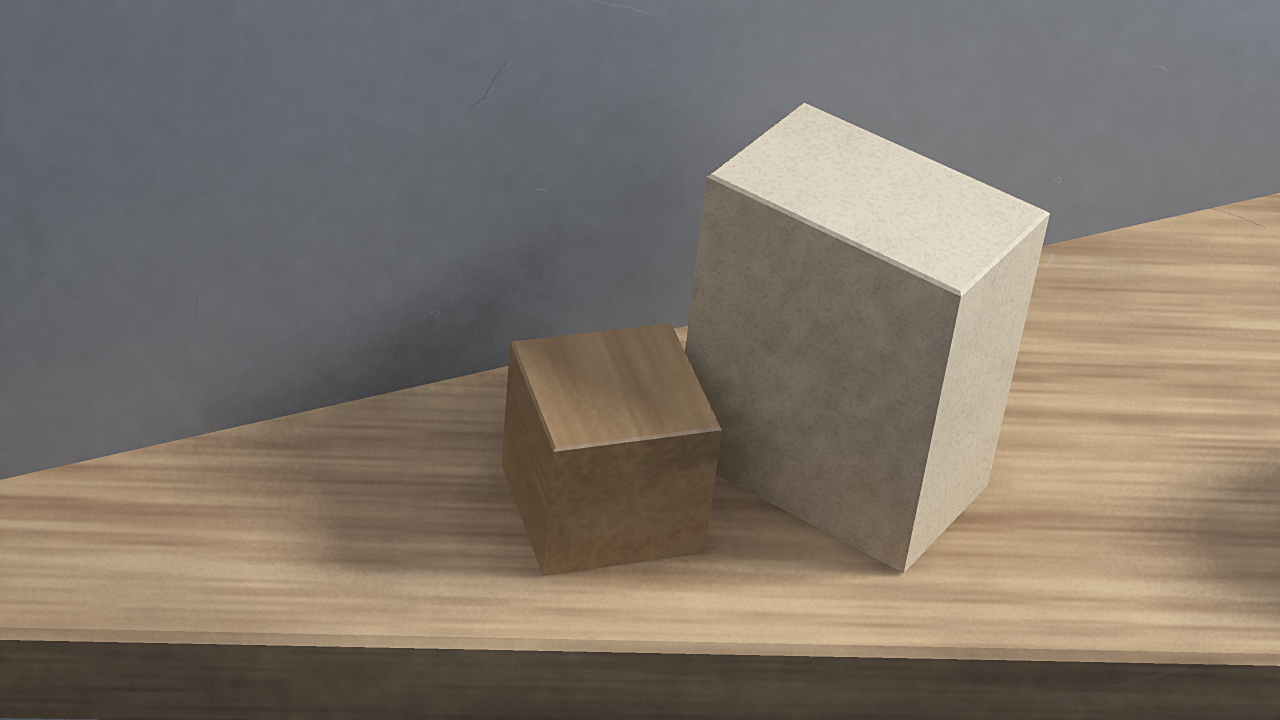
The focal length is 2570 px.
What does the box @ <858, 329> measure across, in inches? Number only.
=> 3.3
